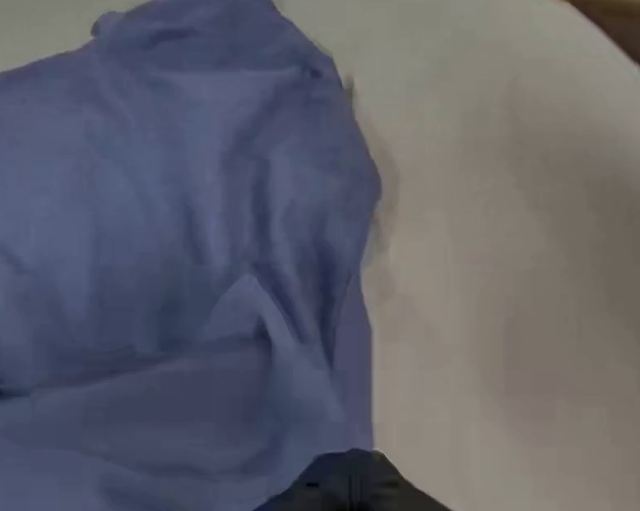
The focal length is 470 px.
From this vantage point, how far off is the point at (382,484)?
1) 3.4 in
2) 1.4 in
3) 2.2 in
1) 3.4 in
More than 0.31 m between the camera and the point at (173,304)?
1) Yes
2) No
2) No
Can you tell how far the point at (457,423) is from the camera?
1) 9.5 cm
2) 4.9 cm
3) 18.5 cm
3) 18.5 cm
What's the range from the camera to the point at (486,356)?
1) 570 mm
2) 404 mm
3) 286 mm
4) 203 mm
4) 203 mm
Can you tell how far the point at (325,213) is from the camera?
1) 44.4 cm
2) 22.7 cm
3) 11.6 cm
2) 22.7 cm
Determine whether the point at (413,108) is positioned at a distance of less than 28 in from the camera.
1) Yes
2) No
1) Yes
